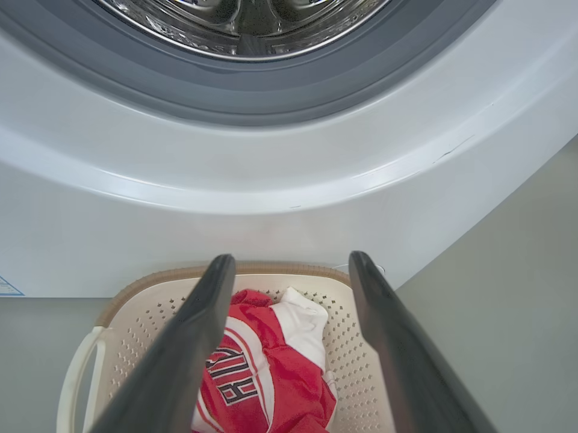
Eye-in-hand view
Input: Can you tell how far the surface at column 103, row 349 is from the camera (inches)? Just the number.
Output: 9.0
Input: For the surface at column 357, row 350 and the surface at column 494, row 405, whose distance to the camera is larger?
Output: surface at column 494, row 405
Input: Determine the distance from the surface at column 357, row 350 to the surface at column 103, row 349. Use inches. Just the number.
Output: 10.7
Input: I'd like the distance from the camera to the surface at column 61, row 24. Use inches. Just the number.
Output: 6.6
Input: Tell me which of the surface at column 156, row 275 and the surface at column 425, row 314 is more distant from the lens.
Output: surface at column 425, row 314
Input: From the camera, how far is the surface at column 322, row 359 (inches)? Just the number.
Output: 13.2
